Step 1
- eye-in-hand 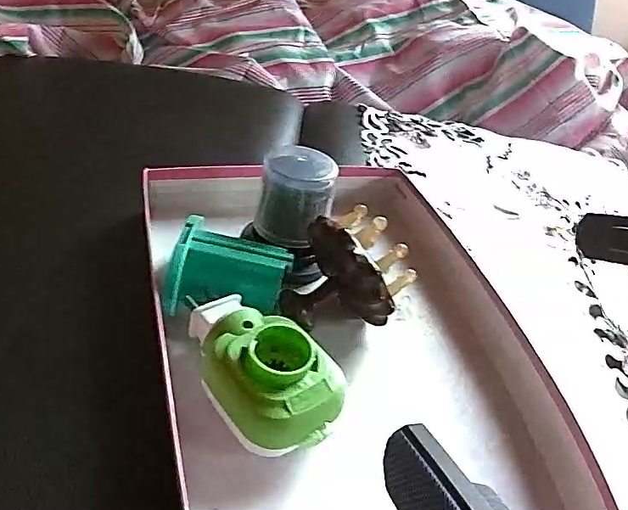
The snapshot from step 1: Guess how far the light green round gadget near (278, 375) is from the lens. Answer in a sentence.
Relative to the camera, the light green round gadget near (278, 375) sits at a depth of 20.2 cm.
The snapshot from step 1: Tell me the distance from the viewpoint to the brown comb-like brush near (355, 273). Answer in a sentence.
Measured from the camera, the brown comb-like brush near (355, 273) is 26.2 cm away.
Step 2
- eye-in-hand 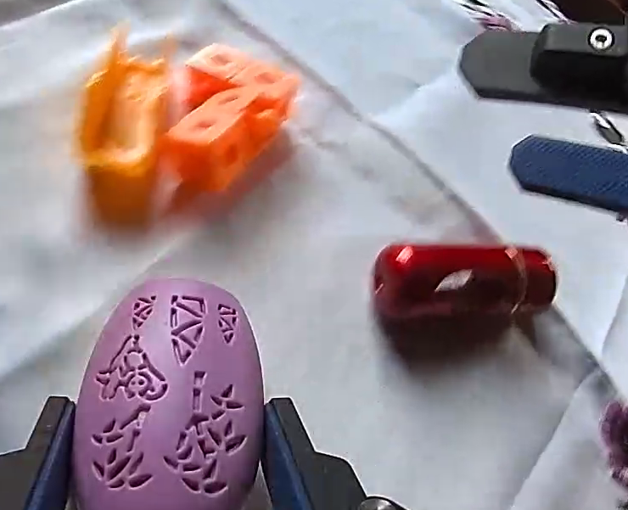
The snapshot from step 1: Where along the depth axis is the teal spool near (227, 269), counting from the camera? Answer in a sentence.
Relative to the camera, the teal spool near (227, 269) sits at a depth of 26.3 cm.
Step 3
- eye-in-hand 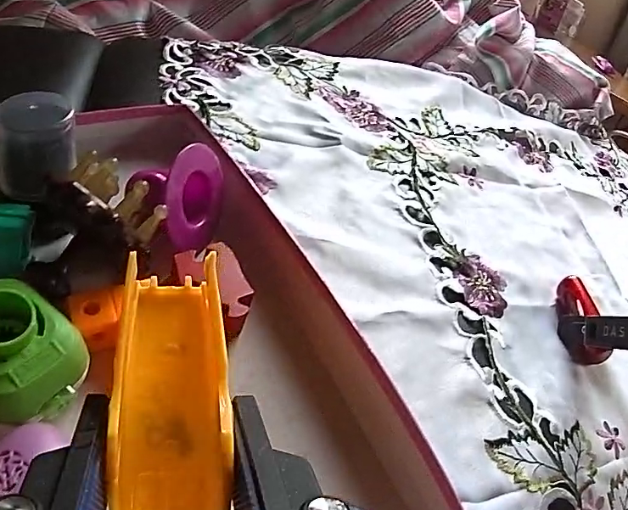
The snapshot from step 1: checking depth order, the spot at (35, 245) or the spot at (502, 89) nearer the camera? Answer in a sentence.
Between the spot at (35, 245) and the spot at (502, 89), the lens is nearest to the spot at (35, 245).
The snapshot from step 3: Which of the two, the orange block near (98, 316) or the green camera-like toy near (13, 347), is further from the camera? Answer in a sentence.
Comparing the orange block near (98, 316) with the green camera-like toy near (13, 347), the object at greater depth is the orange block.
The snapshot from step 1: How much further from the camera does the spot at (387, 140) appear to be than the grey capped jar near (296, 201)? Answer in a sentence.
Seen from the camera, the spot at (387, 140) lies further off than the grey capped jar near (296, 201) by about 21.6 cm.
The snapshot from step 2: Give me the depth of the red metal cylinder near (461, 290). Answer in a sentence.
The red metal cylinder near (461, 290) is at a depth of 16.6 cm.
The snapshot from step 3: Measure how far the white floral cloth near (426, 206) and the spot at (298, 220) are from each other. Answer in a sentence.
A straight line from the white floral cloth near (426, 206) to the spot at (298, 220) would be 12.7 cm long.
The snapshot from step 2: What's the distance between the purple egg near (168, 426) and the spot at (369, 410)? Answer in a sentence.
The real-world distance between the purple egg near (168, 426) and the spot at (369, 410) is approximately 7.5 cm.
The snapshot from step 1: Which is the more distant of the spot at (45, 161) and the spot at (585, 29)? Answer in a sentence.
In terms of distance to the camera, between the spot at (45, 161) and the spot at (585, 29) the larger belongs to the spot at (585, 29).
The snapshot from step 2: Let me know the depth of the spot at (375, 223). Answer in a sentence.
The camera sees the spot at (375, 223) at a depth of 19.6 cm.
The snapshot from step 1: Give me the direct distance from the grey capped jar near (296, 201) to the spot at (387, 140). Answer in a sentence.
The vector from the grey capped jar near (296, 201) to the spot at (387, 140) has a length of 24.6 cm.
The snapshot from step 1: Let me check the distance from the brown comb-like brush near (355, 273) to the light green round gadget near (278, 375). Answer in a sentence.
Taking depth into account, the brown comb-like brush near (355, 273) and the light green round gadget near (278, 375) are 7.9 cm apart.
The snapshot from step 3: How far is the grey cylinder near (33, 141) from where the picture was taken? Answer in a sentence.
From the look of it, the grey cylinder near (33, 141) is 22.1 cm from the camera.
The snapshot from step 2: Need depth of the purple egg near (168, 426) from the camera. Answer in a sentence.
The purple egg near (168, 426) has a depth from the camera of 9.4 cm.
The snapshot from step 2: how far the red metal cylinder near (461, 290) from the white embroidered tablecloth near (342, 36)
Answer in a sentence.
As the crow flies, the red metal cylinder near (461, 290) to the white embroidered tablecloth near (342, 36) is 16.7 cm.
